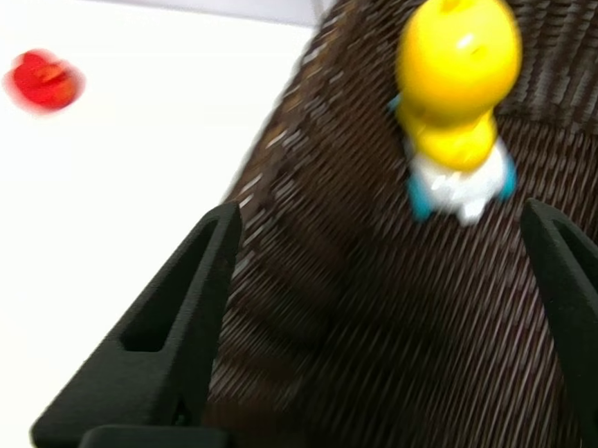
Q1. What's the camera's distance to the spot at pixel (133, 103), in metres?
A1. 0.383 metres

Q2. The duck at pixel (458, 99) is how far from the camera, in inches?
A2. 8.0 inches

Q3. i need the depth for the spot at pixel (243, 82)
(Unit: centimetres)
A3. 37.4 centimetres

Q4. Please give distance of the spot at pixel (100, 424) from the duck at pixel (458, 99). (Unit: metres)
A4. 0.190 metres

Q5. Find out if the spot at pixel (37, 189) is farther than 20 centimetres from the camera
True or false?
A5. True

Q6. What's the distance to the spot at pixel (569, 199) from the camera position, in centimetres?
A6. 27.1 centimetres

